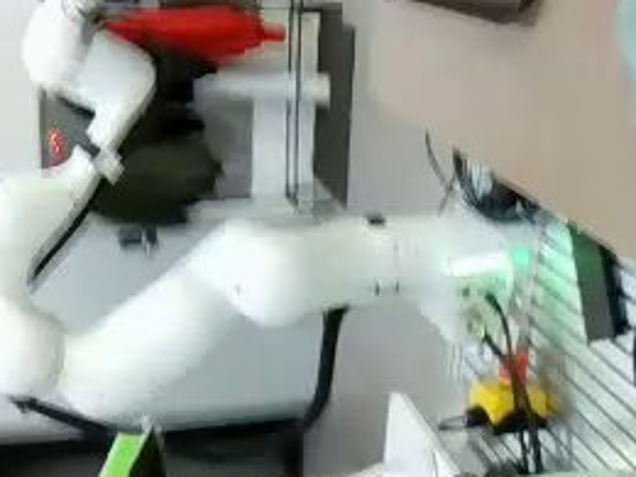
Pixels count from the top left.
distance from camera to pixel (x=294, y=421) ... 208.7 in
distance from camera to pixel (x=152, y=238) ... 183.6 in
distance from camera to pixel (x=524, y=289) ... 45.1 in
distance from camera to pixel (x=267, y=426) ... 204.8 in
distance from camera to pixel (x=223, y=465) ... 203.0 in
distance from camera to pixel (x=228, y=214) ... 188.4 in
